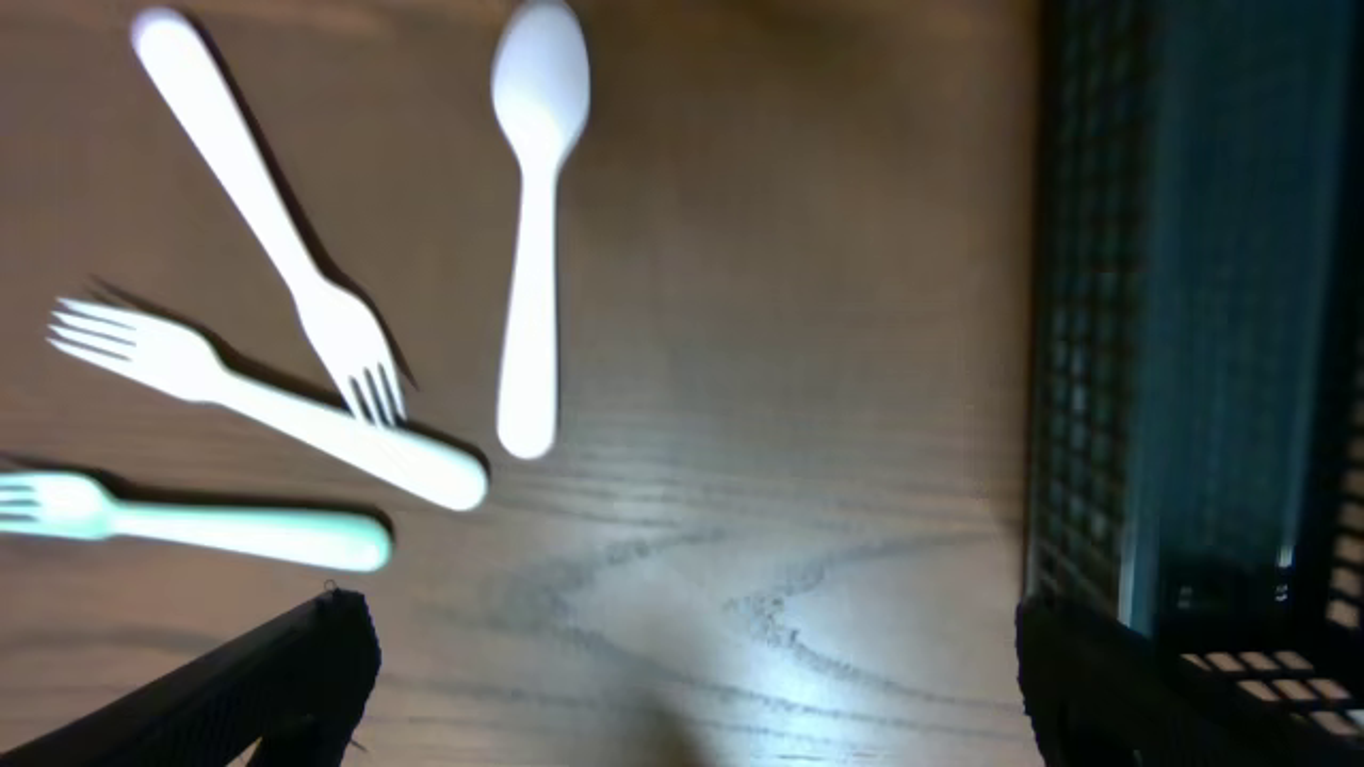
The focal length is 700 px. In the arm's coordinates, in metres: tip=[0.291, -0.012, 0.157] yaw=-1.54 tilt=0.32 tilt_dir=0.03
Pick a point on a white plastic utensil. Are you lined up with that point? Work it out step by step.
White plastic utensil: pixel (542, 88)
Spot straight below the gripper: (684, 412)
Gap right in the picture ≈ -0.050 m
Gap up in the picture ≈ 0.114 m
Picture right, in the arm's axes = (cos(yaw), sin(yaw)) = (cos(-1.54), sin(-1.54)) = (0.031, -1.000)
Picture up, in the arm's axes = (-sin(yaw), cos(yaw)) = (1.000, 0.031)
Move = gap right × picture right + gap up × picture up = -0.050 × (0.031, -1.000) + 0.114 × (1.000, 0.031) = (0.112, 0.054) m
Target = tip + move = (0.291, -0.012) + (0.112, 0.054) = (0.403, 0.042) m
Length of the move = √(0.112² + 0.054²) = 0.124 m
Lined up (within 0.02 m)? 0.124 ≥ 0.02, so no
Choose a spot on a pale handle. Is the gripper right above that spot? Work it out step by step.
Pale handle: pixel (329, 540)
Spot straight below the gripper: (684, 412)
Gap right in the picture ≈ -0.138 m
Gap up in the picture ≈ -0.051 m
Picture right, in the arm's axes = (cos(yaw), sin(yaw)) = (cos(-1.54), sin(-1.54)) = (0.031, -1.000)
Picture up, in the arm's axes = (-sin(yaw), cos(yaw)) = (1.000, 0.031)
Move = gap right × picture right + gap up × picture up = -0.138 × (0.031, -1.000) + (-0.051) × (1.000, 0.031) = (-0.055, 0.136) m
Target = tip + move = (0.291, -0.012) + (-0.055, 0.136) = (0.236, 0.124) m
Length of the move = √((-0.055)² + 0.136²) = 0.147 m
Lined up (within 0.02 m)? 0.147 ≥ 0.02, so no
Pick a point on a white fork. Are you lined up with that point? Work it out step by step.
White fork: pixel (143, 348)
Spot straight below the gripper: (684, 412)
Gap right in the picture ≈ -0.202 m
Gap up in the picture ≈ 0.022 m
Picture right, in the arm's axes = (cos(yaw), sin(yaw)) = (cos(-1.54), sin(-1.54)) = (0.031, -1.000)
Picture up, in the arm's axes = (-sin(yaw), cos(yaw)) = (1.000, 0.031)
Move = gap right × picture right + gap up × picture up = -0.202 × (0.031, -1.000) + 0.022 × (1.000, 0.031) = (0.016, 0.203) m
Target = tip + move = (0.291, -0.012) + (0.016, 0.203) = (0.307, 0.191) m
Length of the move = √(0.016² + 0.203²) = 0.204 m
Lined up (within 0.02 m)? 0.204 ≥ 0.02, so no
